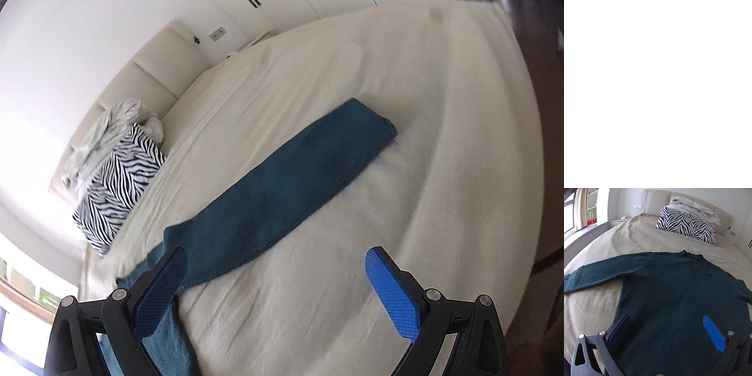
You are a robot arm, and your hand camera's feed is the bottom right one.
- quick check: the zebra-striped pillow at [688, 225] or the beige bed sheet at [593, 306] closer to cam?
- The beige bed sheet
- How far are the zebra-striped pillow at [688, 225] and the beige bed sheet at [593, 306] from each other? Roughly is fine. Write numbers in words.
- Eight hundred eighty-six millimetres
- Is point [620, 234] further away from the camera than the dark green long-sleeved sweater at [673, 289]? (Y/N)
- Y
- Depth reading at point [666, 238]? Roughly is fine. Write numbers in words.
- Five hundred thirty-nine millimetres
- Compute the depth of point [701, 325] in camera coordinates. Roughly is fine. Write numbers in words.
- One hundred eighty-four millimetres
